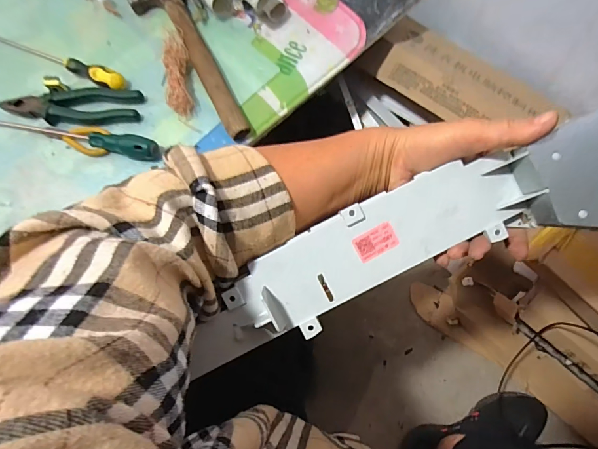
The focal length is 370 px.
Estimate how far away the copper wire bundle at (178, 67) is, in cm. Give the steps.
Endpoints: (171, 29), (183, 117)
True span ~ 12.7 cm
Span in pixels = sqrt((183 - 171)**2 + (117 - 29)**2) = 89 px
Depth = focal length * true span / span in pixels = 370 * 12.7 / 89 = 52.8 cm
